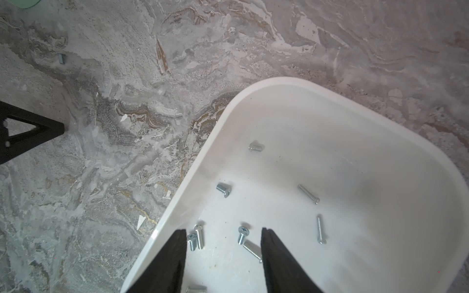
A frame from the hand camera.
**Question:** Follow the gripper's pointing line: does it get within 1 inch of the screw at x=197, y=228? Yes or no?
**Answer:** No.

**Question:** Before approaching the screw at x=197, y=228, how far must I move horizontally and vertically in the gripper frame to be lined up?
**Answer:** Left by 1.3 inches; down by 3.1 inches.

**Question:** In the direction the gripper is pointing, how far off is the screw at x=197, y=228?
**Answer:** 2.6 inches.

